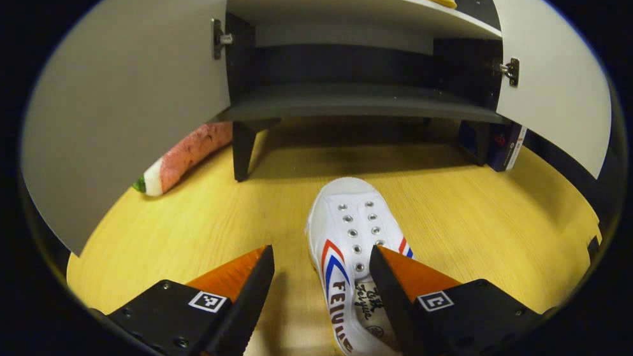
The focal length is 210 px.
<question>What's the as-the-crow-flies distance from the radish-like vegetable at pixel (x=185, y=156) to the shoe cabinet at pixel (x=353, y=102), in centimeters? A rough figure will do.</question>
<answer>Roughly 29 centimeters.</answer>
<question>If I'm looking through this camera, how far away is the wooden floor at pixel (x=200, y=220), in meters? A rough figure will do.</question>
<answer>Roughly 0.24 meters.</answer>
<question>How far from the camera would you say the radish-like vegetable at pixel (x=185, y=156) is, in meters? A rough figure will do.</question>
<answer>Roughly 0.30 meters.</answer>
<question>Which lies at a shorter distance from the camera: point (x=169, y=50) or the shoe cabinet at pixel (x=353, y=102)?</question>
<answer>Point (x=169, y=50).</answer>
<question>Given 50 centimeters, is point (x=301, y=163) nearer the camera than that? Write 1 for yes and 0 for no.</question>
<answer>1</answer>
